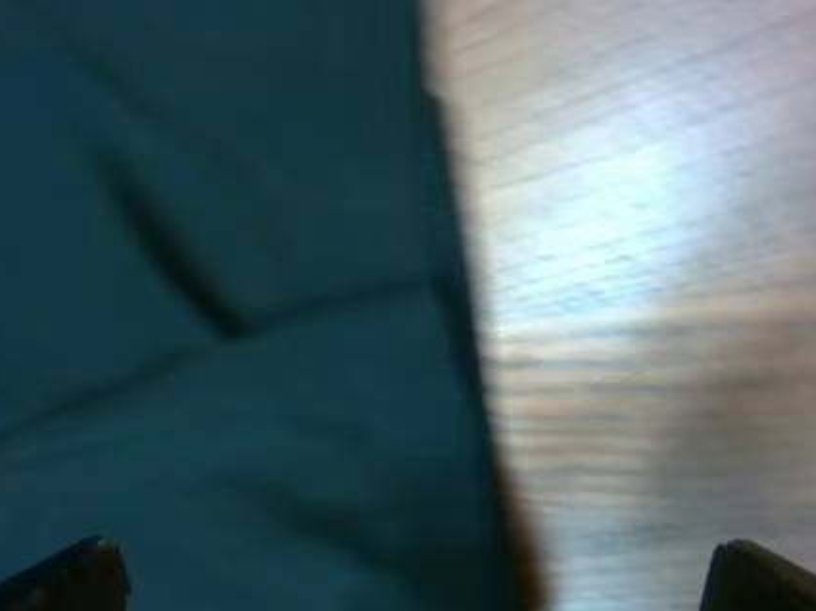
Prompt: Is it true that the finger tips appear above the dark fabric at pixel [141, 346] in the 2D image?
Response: No

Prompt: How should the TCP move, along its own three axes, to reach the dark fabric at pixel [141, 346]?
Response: 12.1 centimeters left; 4.3 centimeters down; 17.5 centimeters forward

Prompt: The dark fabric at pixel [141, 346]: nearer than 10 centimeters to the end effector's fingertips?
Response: No

